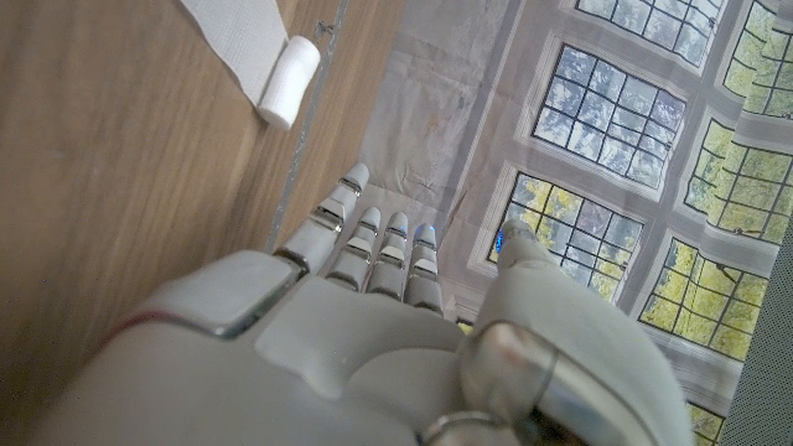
Prompt: How long is the small roll near 299,61?
Response: Best guess, 5.7 centimetres.

